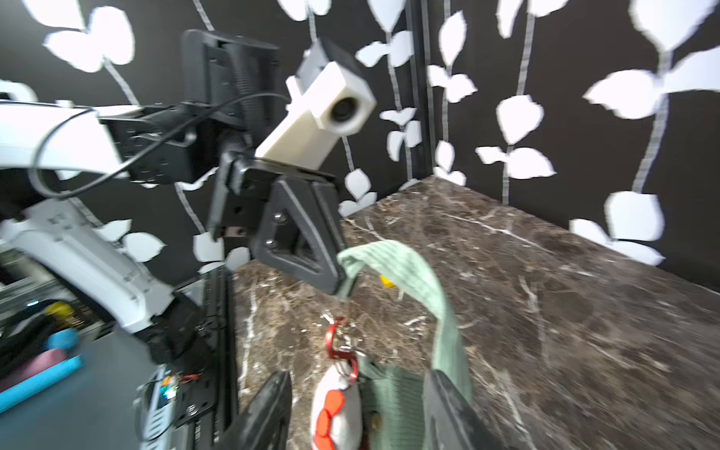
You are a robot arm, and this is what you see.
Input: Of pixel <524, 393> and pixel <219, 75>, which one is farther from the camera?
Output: pixel <524, 393>
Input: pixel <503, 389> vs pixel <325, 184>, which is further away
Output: pixel <503, 389>
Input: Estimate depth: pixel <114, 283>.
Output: 14.2 in
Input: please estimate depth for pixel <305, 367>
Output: 17.2 in
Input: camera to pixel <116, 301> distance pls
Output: 14.3 in
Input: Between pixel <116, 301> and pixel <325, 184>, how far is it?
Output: 15.4 in
